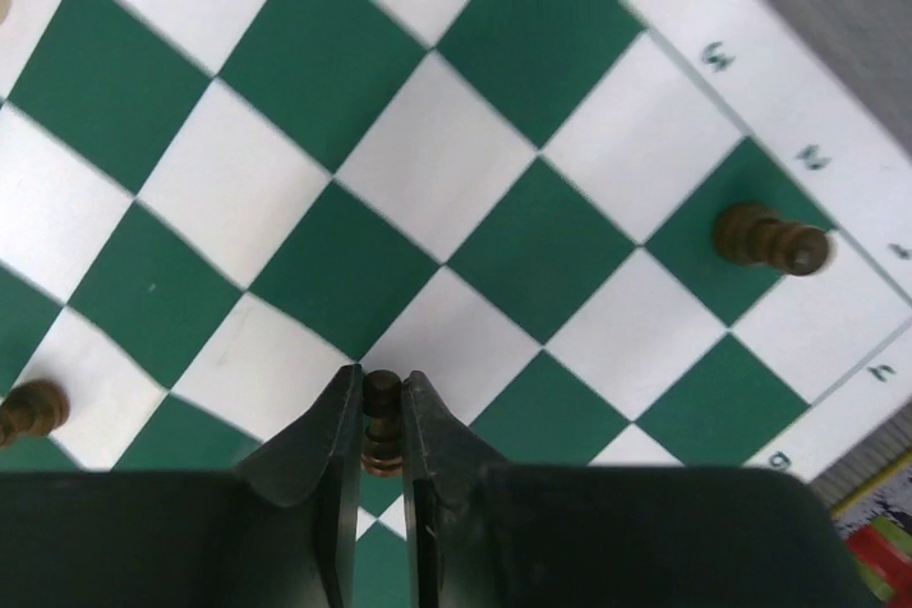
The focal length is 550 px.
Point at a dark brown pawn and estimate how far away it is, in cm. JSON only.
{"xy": [756, 239], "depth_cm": 13.4}
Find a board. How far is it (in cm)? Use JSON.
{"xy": [244, 194], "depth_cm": 14.2}
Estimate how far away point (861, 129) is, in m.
0.138
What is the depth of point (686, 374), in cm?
15.8
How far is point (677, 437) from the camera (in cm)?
16.4
